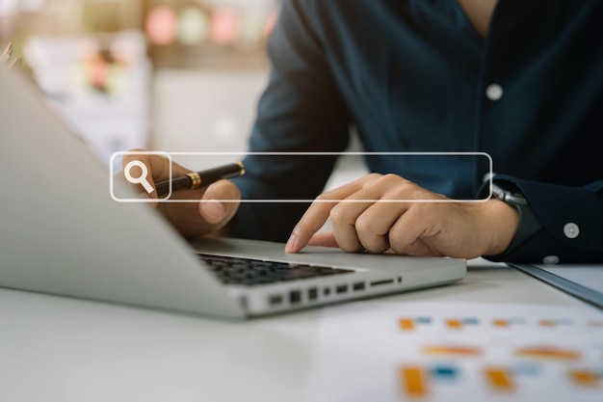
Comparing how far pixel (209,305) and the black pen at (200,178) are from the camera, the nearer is pixel (209,305).
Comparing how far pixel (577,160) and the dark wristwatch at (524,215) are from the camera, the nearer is the dark wristwatch at (524,215).
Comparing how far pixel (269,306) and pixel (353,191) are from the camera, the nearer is pixel (269,306).
